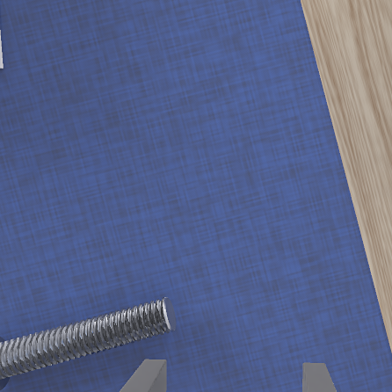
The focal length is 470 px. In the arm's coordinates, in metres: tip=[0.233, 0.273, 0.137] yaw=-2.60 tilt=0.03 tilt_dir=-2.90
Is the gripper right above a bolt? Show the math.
Bolt: pixel (71, 341)
Where the gripper would land: (241, 313)
Error right in the picture ≈ -0.072 m
Error up in the picture ≈ -0.007 m
Picture right, in the arm's axes = (cos(yaw), sin(yaw)) = (cos(-2.60), sin(-2.60)) = (-0.857, -0.516)
Picture up, in the arm's axes = (-sin(yaw), cos(yaw)) = (0.516, -0.857)
Move = error right * picture right + error up * picture up = -0.072 * (-0.857, -0.516) + (-0.007) * (0.516, -0.857) = (0.058, 0.043) m
Target = tip + move = (0.233, 0.273) + (0.058, 0.043) = (0.291, 0.316) m
Length of the move = sqrt(0.058^2 + 0.043^2) = 0.072 m
Lined up (within 0.02 m)? 0.072 >= 0.02, so no
